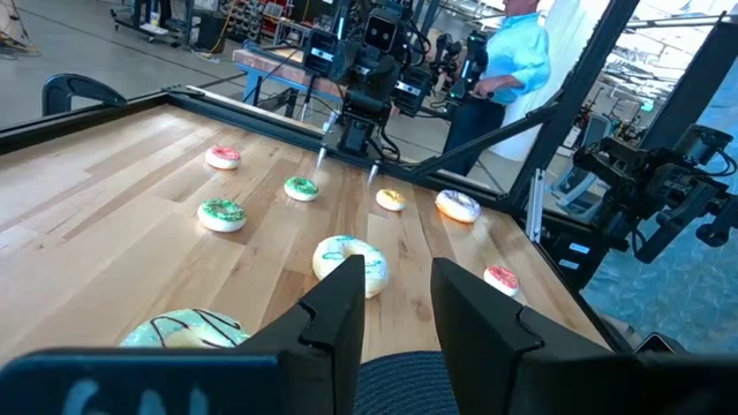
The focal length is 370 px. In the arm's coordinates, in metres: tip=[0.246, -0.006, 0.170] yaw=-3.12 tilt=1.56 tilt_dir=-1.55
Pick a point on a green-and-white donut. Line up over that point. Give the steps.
Green-and-white donut: pixel (185, 332)
Where the gripper would land: below the image
Offset right in the image ≈ -0.095 m
Offset up in the image ≈ 0.100 m
Image right, in the arm's axes = (cos(yaw), sin(yaw)) = (cos(-3.12), sin(-3.12)) = (-1.000, -0.022)
Image up, in the arm's axes = (-sin(yaw), cos(yaw)) = (0.022, -1.000)
Move = offset right × image right + offset up × image up = -0.095 × (-1.000, -0.022) + 0.100 × (0.022, -1.000) = (0.097, -0.098) m
Target = tip + move = (0.246, -0.006) + (0.097, -0.098) = (0.343, -0.104) m
Distance to move = √(0.097² + (-0.098)²) = 0.138 m
Lined up to begin with (within 0.02 m)? 0.138 ≥ 0.02, so no
